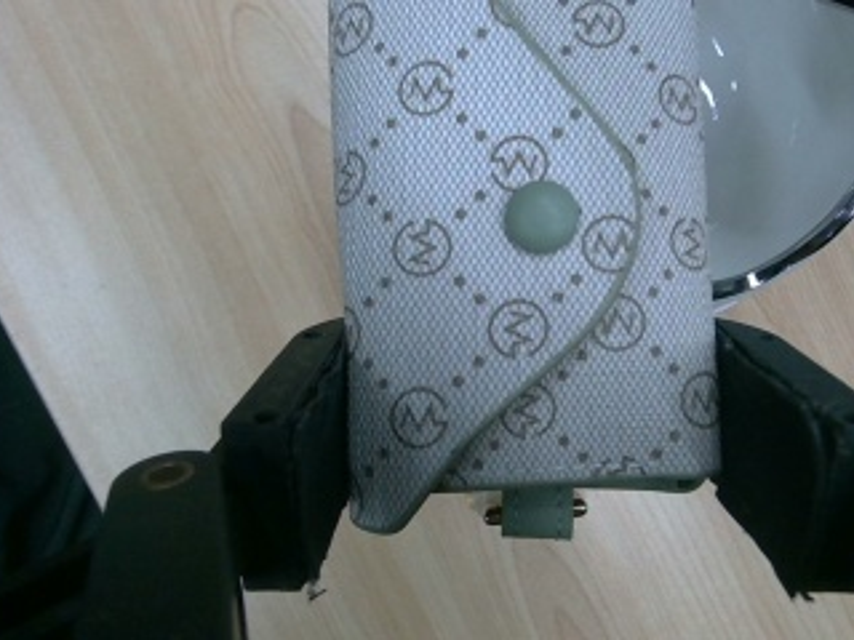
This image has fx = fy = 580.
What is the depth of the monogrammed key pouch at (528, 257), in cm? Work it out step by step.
Real span ≈ 5.4 cm
Edge pixels: (344, 267), (707, 248)
Span in the image = √((707 - 344)² + (267 - 248)²) = 363 px
Distance from the camera = focal length · real span / span in the image = 580 · 5.4 / 363 = 8.6 cm
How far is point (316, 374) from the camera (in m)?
0.079
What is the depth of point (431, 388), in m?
0.083
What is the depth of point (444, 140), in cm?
8.3
